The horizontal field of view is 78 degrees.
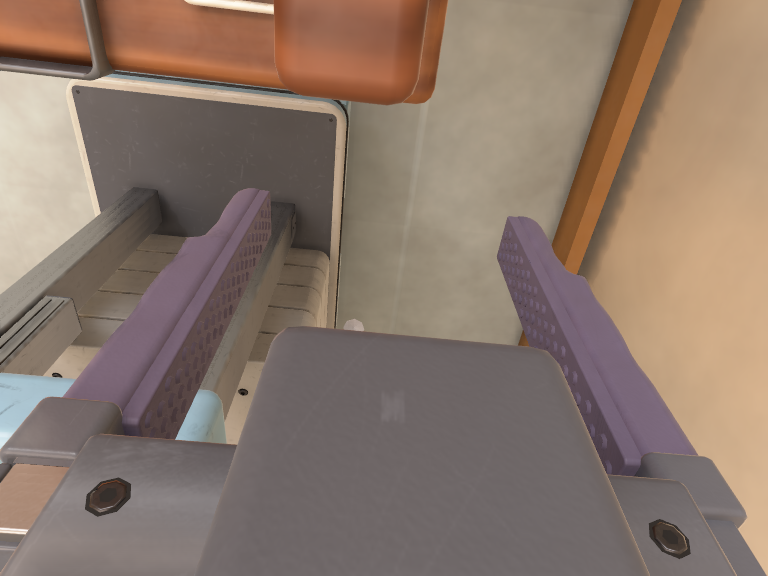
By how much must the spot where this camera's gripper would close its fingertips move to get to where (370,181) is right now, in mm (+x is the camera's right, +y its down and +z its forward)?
(-37, -259, 1088)

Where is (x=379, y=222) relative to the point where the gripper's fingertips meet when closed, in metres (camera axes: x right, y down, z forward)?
(-0.014, -0.159, 1.152)

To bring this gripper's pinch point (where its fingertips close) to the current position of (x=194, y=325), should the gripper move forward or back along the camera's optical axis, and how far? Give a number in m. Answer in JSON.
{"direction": "back", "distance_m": 0.068}

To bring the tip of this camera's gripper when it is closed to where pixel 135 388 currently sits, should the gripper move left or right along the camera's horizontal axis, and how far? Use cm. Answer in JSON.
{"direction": "left", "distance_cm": 4.4}

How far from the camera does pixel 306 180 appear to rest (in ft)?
3.363

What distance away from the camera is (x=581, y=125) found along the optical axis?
3.836 feet

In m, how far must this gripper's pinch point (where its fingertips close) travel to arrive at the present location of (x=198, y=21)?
0.329

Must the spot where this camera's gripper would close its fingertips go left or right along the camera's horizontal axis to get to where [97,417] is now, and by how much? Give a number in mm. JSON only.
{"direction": "left", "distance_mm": 45}

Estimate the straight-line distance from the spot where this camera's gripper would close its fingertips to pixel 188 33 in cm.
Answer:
33.3

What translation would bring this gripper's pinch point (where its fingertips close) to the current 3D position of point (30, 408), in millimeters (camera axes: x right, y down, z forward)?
(-183, 84, 77)

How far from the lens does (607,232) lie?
121.2 centimetres

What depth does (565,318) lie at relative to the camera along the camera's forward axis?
0.115 metres

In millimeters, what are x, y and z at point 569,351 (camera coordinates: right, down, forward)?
(41, 14, 106)

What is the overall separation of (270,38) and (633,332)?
0.975 m

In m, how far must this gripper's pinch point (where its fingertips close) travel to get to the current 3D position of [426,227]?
1.173

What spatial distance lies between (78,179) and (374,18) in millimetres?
1392

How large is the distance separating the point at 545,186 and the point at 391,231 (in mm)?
427

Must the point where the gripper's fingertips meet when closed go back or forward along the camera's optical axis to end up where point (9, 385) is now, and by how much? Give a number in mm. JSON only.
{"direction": "forward", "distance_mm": 88}

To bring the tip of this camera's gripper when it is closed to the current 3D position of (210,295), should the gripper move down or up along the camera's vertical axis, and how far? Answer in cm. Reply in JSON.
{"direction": "down", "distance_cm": 2.4}

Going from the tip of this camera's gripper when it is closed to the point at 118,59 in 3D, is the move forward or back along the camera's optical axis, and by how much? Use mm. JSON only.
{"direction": "forward", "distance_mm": 236}
